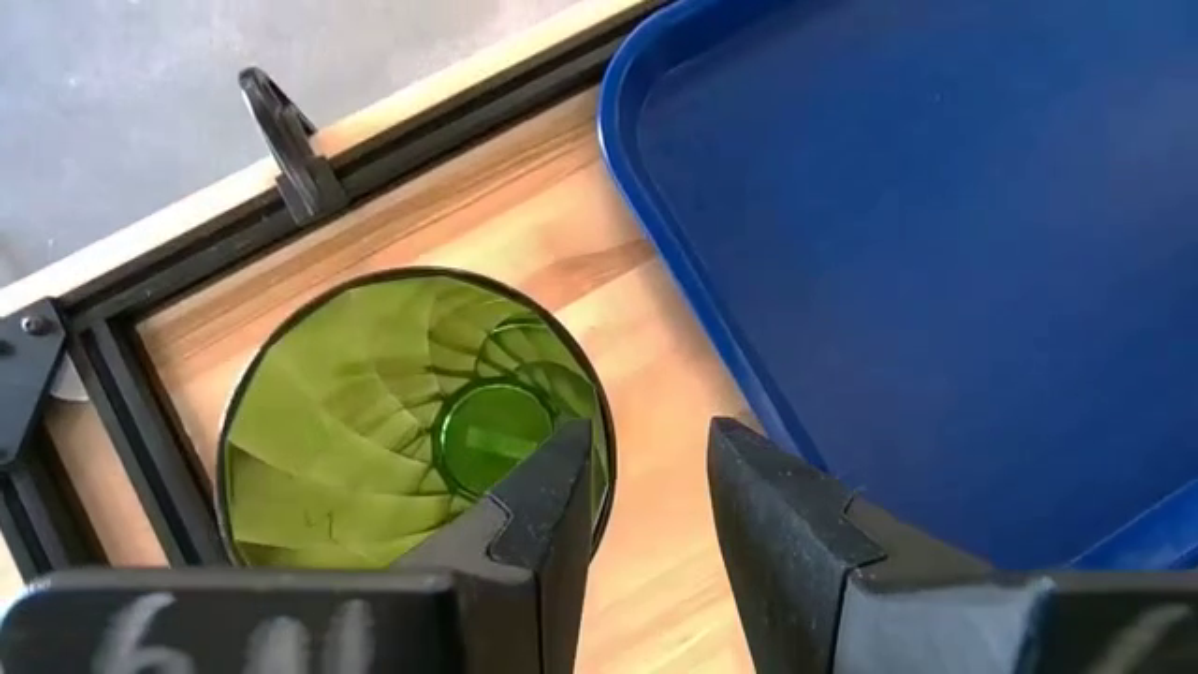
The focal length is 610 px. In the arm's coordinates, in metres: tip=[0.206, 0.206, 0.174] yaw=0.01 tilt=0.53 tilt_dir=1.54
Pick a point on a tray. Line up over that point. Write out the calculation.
Tray: pixel (905, 167)
Where the gripper would land: (615, 451)
Error right in the image ~ 0.154 m
Error up in the image ~ 0.148 m
Image right, in the arm's axes = (cos(yaw), sin(yaw)) = (cos(0.01), sin(0.01)) = (1.000, 0.010)
Image up, in the arm's axes = (-sin(yaw), cos(yaw)) = (-0.010, 1.000)
Move = error right * image right + error up * image up = 0.154 * (1.000, 0.010) + 0.148 * (-0.010, 1.000) = (0.153, 0.150) m
New position = tip + move = (0.206, 0.206) + (0.153, 0.150) = (0.359, 0.356) m
Distance to move = sqrt(0.153**2 + 0.150**2) = 0.214 m
Lined up to begin with (within 0.02 m)? 0.214 >= 0.02, so no
